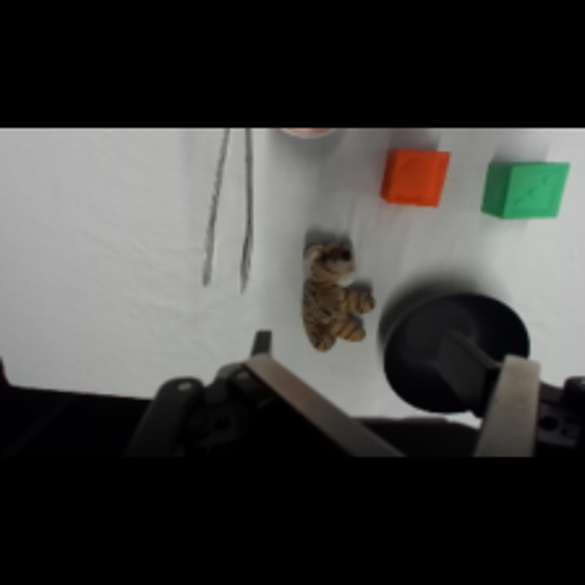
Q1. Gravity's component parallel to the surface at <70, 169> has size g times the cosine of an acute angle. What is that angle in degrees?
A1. 90

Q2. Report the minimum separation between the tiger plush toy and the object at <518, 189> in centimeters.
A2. 15.4

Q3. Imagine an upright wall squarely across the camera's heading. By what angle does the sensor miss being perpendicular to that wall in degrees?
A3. 20

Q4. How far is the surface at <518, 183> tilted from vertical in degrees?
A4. 89

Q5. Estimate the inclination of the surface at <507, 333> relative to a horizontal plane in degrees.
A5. 56

